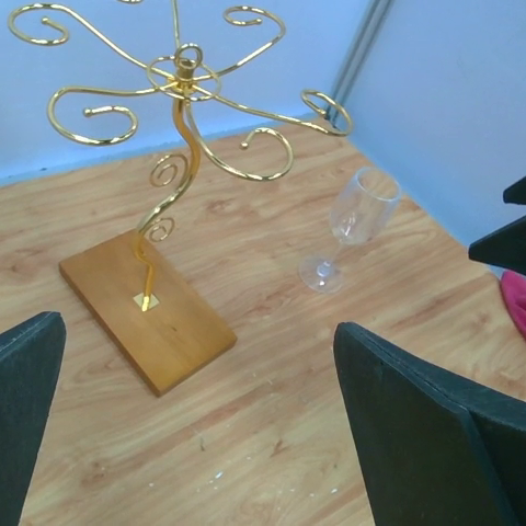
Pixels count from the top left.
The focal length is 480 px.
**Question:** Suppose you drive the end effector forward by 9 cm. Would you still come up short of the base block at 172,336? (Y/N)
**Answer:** Y

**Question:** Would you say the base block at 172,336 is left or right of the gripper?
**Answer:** left

